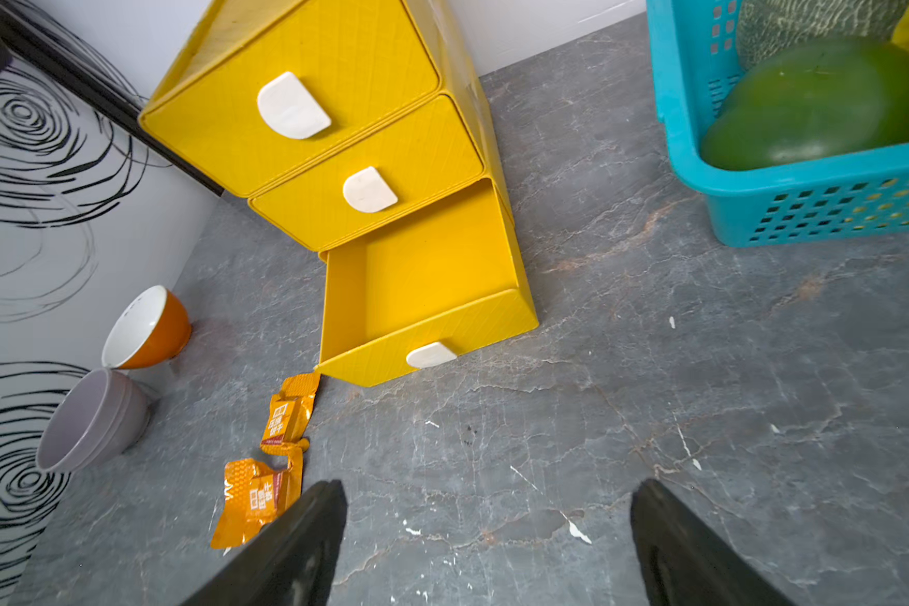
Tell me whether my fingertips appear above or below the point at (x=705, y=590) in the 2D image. above
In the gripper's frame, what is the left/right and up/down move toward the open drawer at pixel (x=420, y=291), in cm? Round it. left by 7, down by 7
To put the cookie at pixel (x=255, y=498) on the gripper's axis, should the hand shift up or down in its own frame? down
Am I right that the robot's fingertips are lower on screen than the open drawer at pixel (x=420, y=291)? yes
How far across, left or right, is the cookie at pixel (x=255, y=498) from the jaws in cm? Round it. left by 21
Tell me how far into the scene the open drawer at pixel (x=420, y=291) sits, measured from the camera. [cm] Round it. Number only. 36
